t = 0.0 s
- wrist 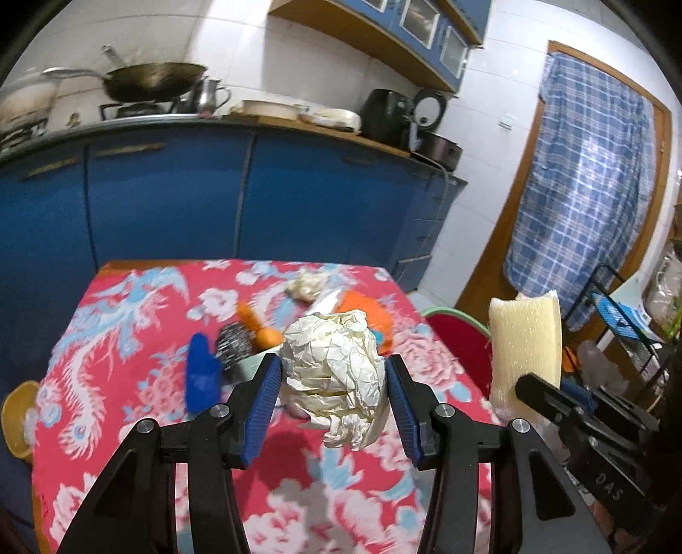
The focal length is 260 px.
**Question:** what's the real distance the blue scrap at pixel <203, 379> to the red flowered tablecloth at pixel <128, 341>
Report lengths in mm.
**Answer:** 144

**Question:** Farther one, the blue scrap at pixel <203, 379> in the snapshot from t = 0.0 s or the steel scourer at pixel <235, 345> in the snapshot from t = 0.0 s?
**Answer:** steel scourer

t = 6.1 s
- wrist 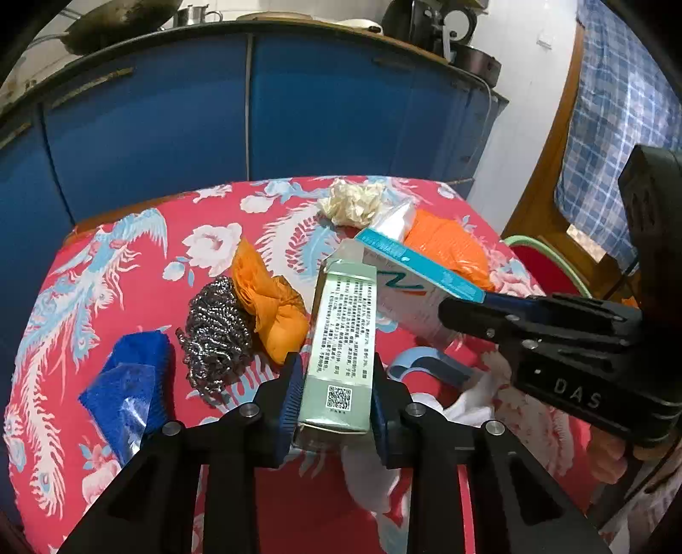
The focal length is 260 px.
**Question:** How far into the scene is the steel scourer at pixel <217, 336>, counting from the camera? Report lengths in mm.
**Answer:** 123

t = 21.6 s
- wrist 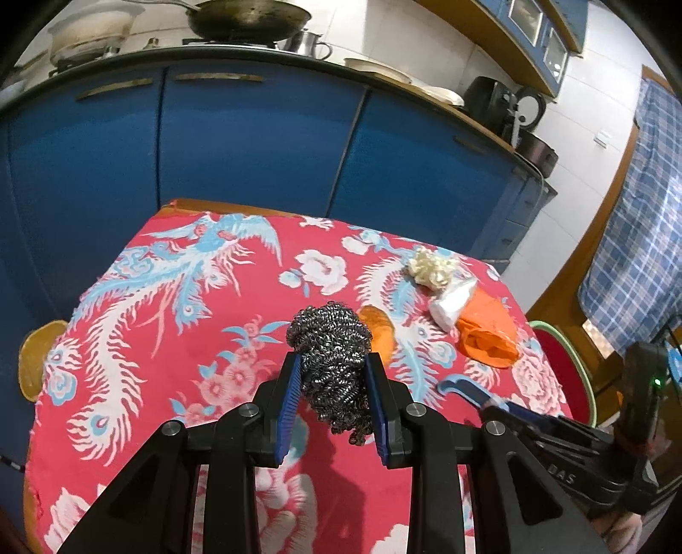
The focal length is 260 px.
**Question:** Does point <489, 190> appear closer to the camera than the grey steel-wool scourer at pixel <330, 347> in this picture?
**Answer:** no

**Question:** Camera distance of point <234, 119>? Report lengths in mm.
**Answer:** 371

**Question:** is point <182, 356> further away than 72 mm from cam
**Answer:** yes

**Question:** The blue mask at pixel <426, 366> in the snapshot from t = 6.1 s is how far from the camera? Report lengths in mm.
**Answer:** 157

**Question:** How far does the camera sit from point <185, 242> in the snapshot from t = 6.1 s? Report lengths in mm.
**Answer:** 217

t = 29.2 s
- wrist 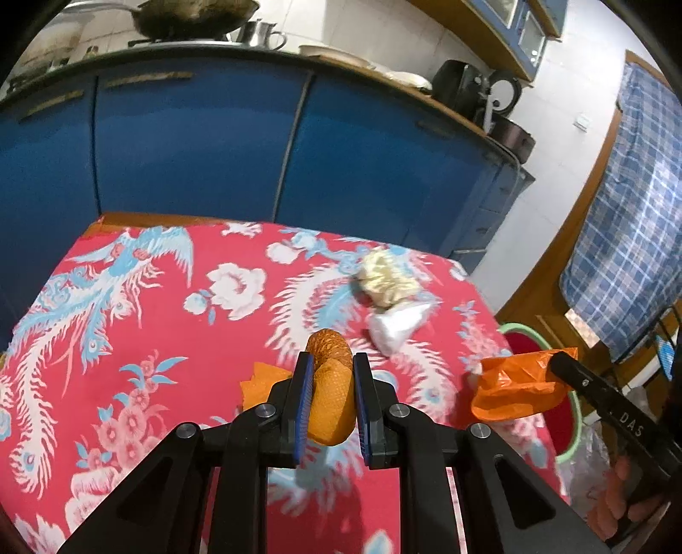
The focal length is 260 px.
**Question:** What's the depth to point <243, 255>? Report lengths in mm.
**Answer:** 275

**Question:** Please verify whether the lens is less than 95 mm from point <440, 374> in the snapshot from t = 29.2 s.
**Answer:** no

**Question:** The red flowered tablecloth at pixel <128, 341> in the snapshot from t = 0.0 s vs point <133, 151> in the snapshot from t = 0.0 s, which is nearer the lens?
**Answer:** red flowered tablecloth at pixel <128, 341> in the snapshot from t = 0.0 s

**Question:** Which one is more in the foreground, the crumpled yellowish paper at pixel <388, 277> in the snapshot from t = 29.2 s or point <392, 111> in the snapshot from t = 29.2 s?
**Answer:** crumpled yellowish paper at pixel <388, 277> in the snapshot from t = 29.2 s

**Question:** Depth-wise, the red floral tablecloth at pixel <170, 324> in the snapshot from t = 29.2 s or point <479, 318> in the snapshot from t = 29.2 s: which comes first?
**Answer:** red floral tablecloth at pixel <170, 324> in the snapshot from t = 29.2 s

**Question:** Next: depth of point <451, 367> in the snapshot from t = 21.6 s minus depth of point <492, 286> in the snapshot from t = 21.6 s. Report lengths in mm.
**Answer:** -147

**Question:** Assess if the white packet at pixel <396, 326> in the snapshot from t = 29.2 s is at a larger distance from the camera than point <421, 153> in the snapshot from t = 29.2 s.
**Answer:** no

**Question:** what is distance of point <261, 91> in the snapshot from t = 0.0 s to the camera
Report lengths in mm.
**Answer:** 832

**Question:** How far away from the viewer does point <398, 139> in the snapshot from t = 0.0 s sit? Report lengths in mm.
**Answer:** 1034

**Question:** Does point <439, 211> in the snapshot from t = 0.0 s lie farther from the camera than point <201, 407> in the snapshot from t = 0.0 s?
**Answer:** yes

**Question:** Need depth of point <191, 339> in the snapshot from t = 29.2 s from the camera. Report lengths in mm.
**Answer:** 187

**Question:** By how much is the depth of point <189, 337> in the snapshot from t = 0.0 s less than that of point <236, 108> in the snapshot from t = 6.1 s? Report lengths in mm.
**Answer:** 87

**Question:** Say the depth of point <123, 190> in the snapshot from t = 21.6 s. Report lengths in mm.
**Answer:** 350

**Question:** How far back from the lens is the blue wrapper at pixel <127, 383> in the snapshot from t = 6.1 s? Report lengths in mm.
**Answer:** 99

